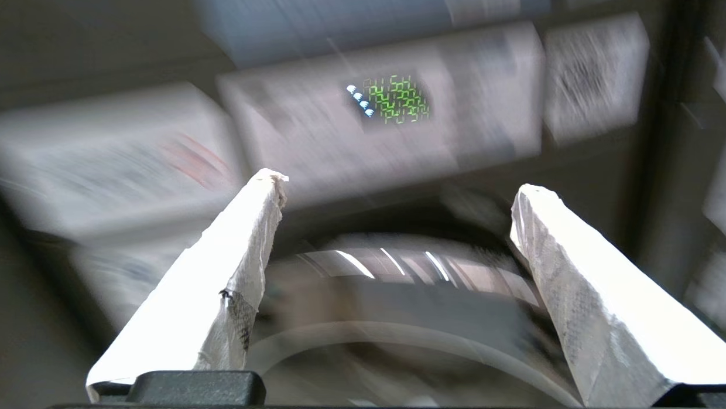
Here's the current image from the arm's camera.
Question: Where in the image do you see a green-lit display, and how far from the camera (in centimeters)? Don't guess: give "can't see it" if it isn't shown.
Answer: (394, 99), 33.7 centimeters

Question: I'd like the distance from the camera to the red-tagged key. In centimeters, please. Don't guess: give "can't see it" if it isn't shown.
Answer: can't see it

